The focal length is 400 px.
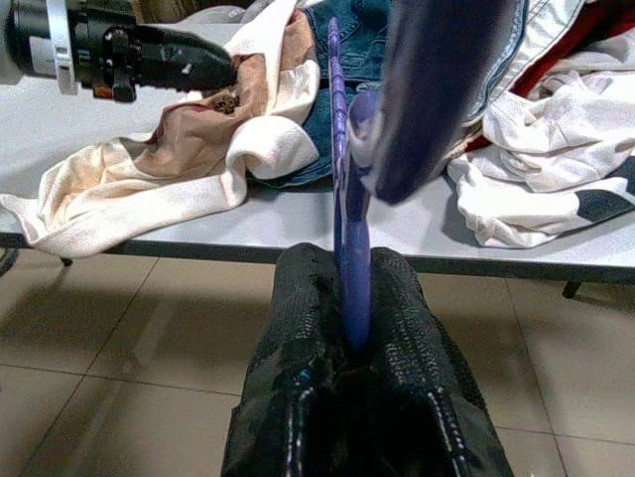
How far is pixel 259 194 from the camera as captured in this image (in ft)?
1.096

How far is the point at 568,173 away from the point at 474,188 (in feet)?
0.210

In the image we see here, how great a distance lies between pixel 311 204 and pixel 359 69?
4.71 inches

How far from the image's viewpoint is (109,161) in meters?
0.326

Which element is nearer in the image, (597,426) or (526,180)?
(526,180)

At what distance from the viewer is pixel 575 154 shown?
276 mm

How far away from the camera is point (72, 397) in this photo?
3.192 feet

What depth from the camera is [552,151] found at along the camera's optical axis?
0.917ft

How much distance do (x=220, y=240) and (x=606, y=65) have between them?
0.344 metres

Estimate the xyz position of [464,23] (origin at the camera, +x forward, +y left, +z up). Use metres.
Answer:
(0.042, -0.016, 0.023)

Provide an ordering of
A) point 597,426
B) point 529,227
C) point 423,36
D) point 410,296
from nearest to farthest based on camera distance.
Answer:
point 423,36 < point 410,296 < point 529,227 < point 597,426

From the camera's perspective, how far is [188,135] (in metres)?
0.297

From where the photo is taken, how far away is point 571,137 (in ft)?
0.906

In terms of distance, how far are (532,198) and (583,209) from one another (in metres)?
0.035

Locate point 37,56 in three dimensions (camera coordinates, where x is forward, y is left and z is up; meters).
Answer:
(0.247, 0.170, 0.111)

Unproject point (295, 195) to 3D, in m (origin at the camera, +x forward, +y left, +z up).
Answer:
(0.330, 0.016, 0.034)

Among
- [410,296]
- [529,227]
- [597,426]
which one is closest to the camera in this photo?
[410,296]

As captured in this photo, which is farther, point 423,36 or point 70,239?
point 70,239

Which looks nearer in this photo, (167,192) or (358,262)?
(358,262)

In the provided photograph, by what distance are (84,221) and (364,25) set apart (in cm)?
27.8

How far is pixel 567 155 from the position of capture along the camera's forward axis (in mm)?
277

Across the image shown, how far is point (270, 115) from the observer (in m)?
0.302

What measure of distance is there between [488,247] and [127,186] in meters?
0.271
